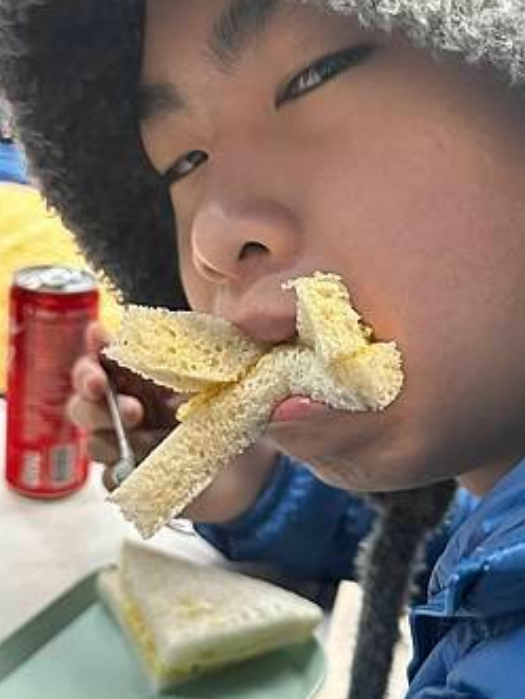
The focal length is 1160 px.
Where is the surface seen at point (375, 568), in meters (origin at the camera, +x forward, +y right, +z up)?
(0.81, 0.08, -0.15)

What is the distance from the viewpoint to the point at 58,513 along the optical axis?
3.26 ft

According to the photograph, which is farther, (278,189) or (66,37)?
(66,37)

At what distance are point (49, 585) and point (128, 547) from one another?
0.22 feet

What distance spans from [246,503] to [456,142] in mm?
475

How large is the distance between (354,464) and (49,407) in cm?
45

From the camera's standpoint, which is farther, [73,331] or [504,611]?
[73,331]

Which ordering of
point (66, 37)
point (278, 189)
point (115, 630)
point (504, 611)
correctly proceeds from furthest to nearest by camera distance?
1. point (115, 630)
2. point (66, 37)
3. point (278, 189)
4. point (504, 611)

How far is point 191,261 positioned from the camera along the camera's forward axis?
63 cm

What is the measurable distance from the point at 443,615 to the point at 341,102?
0.77ft

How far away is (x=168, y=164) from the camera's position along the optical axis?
2.06 feet

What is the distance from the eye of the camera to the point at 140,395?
3.01 feet

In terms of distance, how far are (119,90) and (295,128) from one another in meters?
0.23

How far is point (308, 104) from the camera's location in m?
0.54

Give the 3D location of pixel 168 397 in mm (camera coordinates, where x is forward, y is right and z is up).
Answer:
(931, -75, -38)

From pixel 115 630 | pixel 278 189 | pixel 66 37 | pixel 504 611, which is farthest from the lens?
pixel 115 630

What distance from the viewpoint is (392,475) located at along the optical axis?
1.97 ft

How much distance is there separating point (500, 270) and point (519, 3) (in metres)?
0.12

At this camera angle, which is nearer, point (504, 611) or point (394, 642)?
point (504, 611)

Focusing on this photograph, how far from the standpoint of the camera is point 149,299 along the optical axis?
2.80 feet

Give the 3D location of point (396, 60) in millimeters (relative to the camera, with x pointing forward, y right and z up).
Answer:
(530, 62, 132)

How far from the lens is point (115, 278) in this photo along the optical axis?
2.75ft

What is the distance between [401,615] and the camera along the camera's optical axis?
2.61ft
